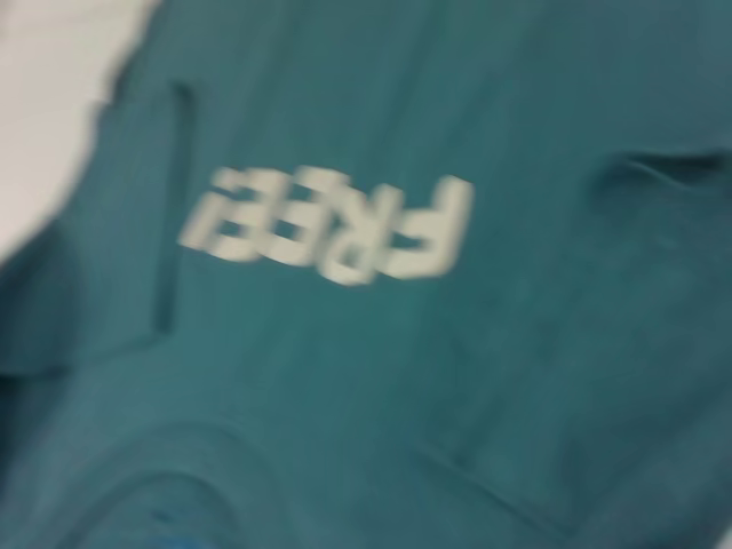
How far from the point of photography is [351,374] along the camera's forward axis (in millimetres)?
297

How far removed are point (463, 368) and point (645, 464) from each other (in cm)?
7.3

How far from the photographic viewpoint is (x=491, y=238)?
0.924ft

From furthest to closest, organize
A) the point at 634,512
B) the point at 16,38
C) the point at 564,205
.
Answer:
the point at 16,38
the point at 564,205
the point at 634,512

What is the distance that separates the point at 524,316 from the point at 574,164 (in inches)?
2.57

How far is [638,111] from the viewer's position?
269 millimetres

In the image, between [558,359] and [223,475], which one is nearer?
[558,359]

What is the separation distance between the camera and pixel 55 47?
62.2 cm

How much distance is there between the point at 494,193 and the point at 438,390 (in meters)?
0.09

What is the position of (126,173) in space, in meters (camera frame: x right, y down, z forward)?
(-0.163, -0.069, 0.462)

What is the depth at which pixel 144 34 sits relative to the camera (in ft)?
1.73

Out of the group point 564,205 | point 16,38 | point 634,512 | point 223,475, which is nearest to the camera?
point 634,512

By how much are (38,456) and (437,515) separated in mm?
251

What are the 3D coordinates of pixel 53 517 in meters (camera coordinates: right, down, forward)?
(-0.167, 0.125, 0.365)

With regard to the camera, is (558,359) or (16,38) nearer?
(558,359)

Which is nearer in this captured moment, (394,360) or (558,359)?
(558,359)

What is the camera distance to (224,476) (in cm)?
31.2

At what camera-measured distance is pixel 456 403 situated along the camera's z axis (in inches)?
10.34

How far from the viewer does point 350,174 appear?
346 millimetres

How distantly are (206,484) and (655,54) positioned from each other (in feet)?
0.86

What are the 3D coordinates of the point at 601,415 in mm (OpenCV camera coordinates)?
(76, 46, 231)

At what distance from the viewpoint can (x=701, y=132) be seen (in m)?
0.25

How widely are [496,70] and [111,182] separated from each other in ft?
0.91
